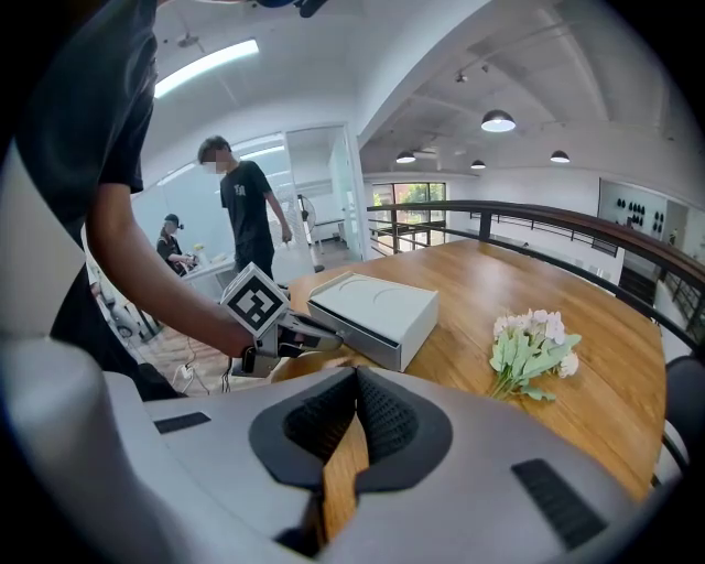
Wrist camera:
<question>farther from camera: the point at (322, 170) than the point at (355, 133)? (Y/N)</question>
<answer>Y</answer>
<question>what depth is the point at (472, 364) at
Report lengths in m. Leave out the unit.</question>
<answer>0.24</answer>
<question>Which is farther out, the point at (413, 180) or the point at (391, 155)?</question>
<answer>point at (413, 180)</answer>
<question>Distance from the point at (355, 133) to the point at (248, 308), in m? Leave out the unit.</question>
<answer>3.13</answer>
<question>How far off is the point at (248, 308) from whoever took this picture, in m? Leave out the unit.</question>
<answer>0.18</answer>
